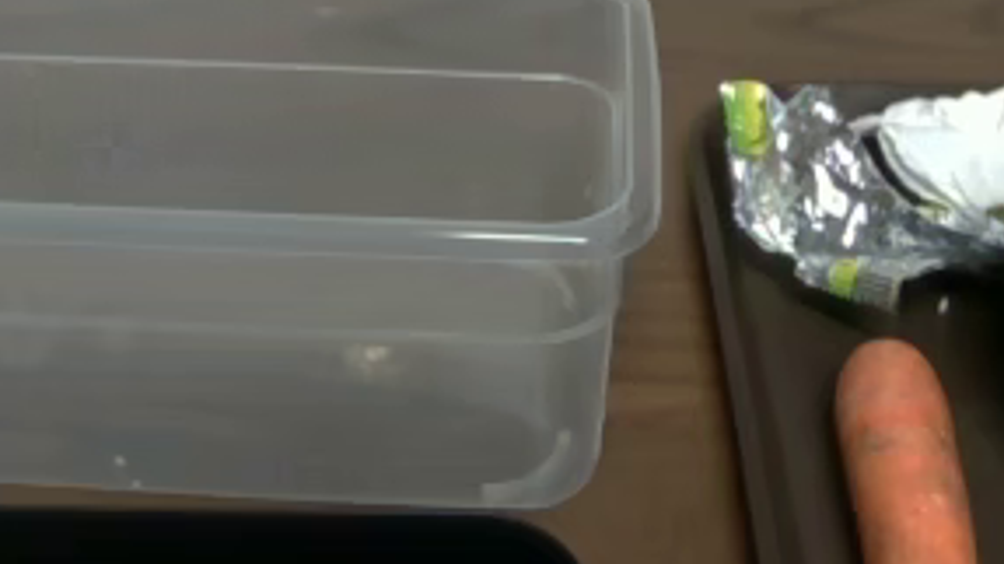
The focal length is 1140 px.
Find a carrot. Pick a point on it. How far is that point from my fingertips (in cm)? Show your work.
Where the fingertips would meet: at (518, 537), depth ~ 9.5 cm
Carrot: at (890, 408), depth ~ 29.1 cm
Ahead = object depth - fingertip depth = 29.1 - 9.5 = 19.6 cm
Right of the fingertips ~ 9.3 cm
Down from the fingertips ~ 3.6 cm
Total distance = sqrt(ahead**2 + right**2 + down**2) = sqrt(19.6**2 + 9.3**2 + 3.6**2) = 22.0 cm
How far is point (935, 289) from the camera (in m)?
0.371
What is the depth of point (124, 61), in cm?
36.8
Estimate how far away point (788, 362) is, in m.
0.344
